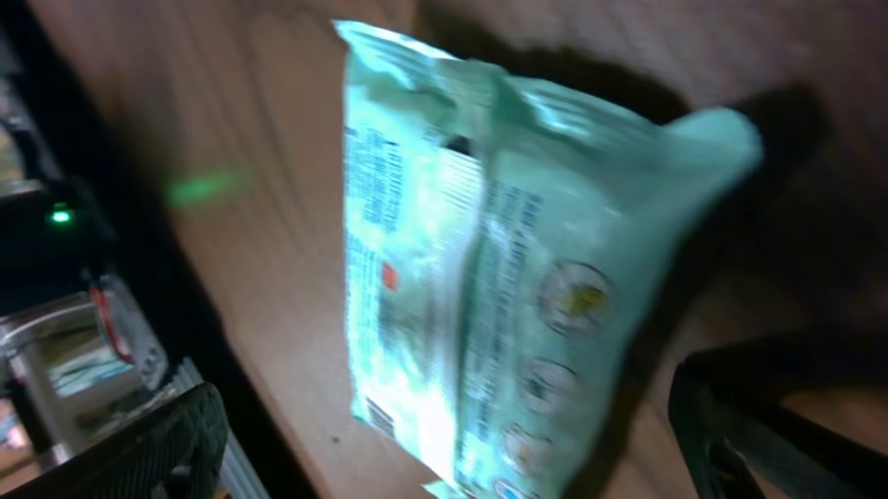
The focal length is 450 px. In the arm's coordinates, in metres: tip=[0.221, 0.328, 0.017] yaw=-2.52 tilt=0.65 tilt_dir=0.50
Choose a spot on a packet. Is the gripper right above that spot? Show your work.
Packet: at (529, 196)
Where the gripper would land: (459, 394)
Offset right in the image ~ 0.014 m
Offset up in the image ~ 0.048 m
Image right, in the arm's axes = (cos(yaw), sin(yaw)) = (cos(-2.52), sin(-2.52)) = (-0.813, -0.582)
Image up, in the arm's axes = (-sin(yaw), cos(yaw)) = (0.582, -0.813)
Move = offset right * image right + offset up * image up = 0.014 * (-0.813, -0.582) + 0.048 * (0.582, -0.813) = (0.017, -0.047) m
Goal = tip + move = (0.221, 0.328) + (0.017, -0.047) = (0.238, 0.281) m
Distance to move = sqrt(0.017**2 + (-0.047)**2) = 0.050 m
Lined up (within 0.02 m)? 0.050 >= 0.02, so no
